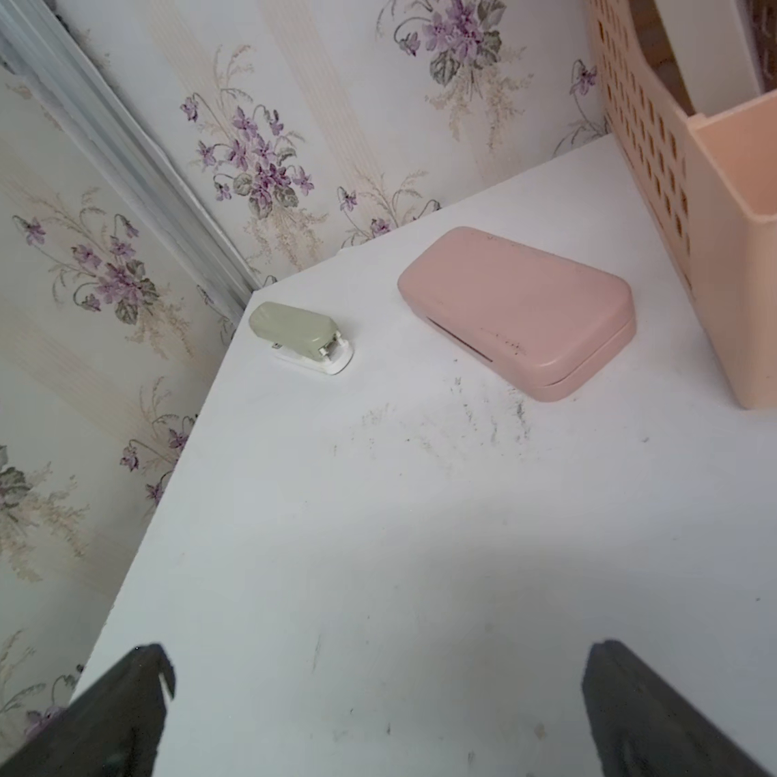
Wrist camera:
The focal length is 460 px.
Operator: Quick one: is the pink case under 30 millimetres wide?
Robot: No.
